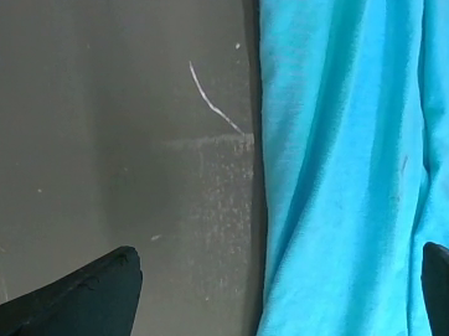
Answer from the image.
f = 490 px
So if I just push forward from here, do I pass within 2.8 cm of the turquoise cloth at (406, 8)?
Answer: No
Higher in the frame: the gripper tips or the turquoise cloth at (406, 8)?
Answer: The turquoise cloth at (406, 8).
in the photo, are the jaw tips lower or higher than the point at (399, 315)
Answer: Higher.
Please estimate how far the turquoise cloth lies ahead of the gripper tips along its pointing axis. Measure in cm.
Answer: Approximately 13 cm.
